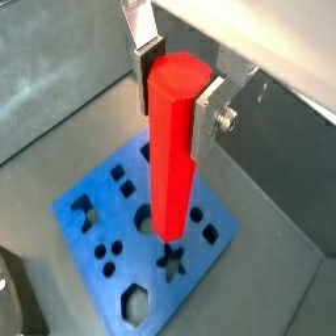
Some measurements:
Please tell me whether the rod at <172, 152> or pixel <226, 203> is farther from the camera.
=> pixel <226, 203>
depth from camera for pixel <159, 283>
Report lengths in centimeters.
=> Estimated at 30.3 cm.
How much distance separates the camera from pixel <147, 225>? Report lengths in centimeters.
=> Its depth is about 38.6 cm.
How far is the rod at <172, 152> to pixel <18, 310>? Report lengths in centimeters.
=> It's about 29.2 cm.
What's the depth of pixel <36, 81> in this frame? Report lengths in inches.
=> Estimated at 17.2 in.
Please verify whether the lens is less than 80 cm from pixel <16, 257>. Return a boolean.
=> True
